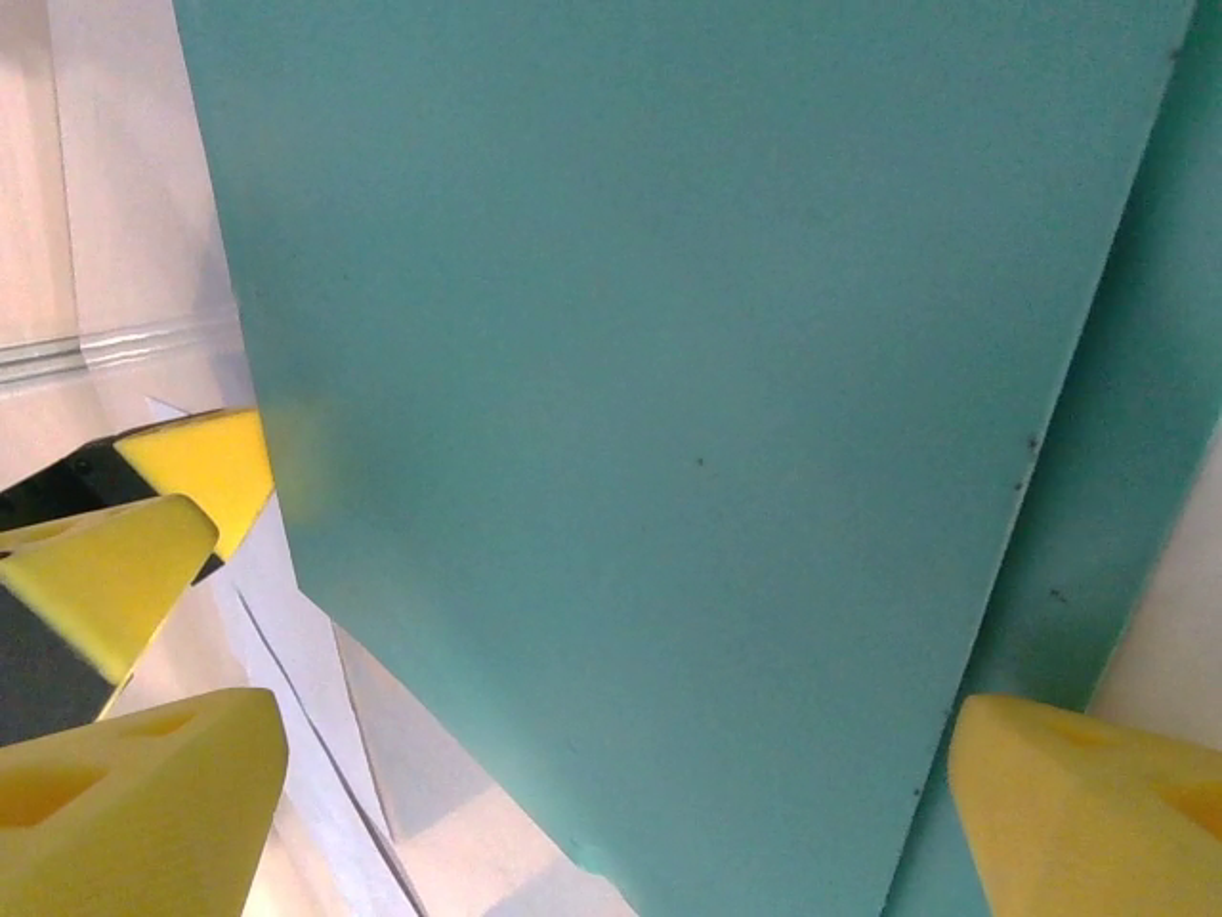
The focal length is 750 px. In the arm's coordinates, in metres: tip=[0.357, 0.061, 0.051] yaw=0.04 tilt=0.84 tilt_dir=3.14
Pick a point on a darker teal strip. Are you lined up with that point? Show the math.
Darker teal strip: at (1137, 499)
Going straight down, the gripper lands at: (785, 615)
Error right in the image ≈ 0.037 m
Error up in the image ≈ 0.034 m
Image right, in the arm's axes = (cos(yaw), sin(yaw)) = (cos(0.04), sin(0.04)) = (0.999, 0.040)
Image up, in the arm's axes = (-sin(yaw), cos(yaw)) = (-0.040, 0.999)
Move = error right × image right + error up × image up = 0.037 × (0.999, 0.040) + 0.034 × (-0.040, 0.999) = (0.036, 0.035) m
Goal = tip + move = (0.357, 0.061) + (0.036, 0.035) = (0.393, 0.096) m
Distance to move = √(0.036² + 0.035²) = 0.050 m
Lined up (within 0.02 m)? 0.050 ≥ 0.02, so no
